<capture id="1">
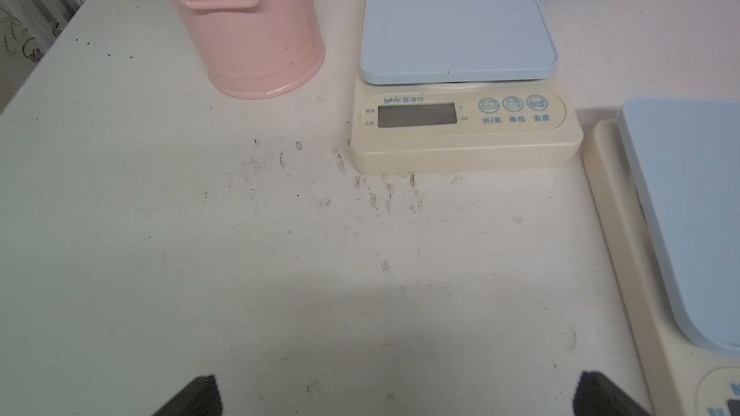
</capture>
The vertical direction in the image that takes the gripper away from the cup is down.
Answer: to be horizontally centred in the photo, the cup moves right.
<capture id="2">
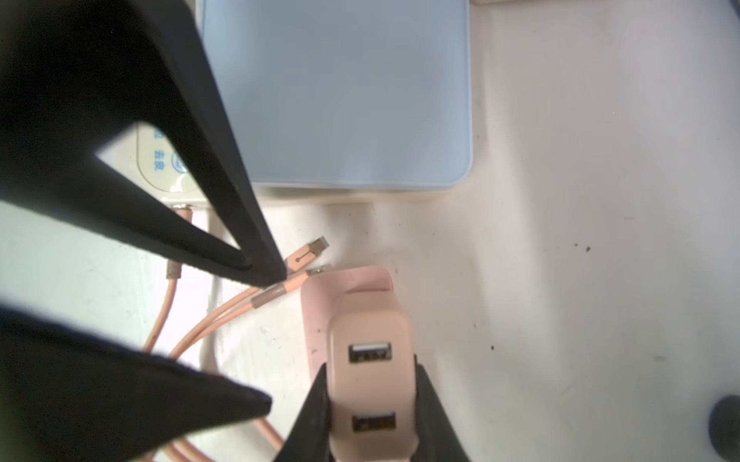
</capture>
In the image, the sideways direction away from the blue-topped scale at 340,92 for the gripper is right.
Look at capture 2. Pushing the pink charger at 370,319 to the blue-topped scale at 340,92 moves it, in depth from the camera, farther
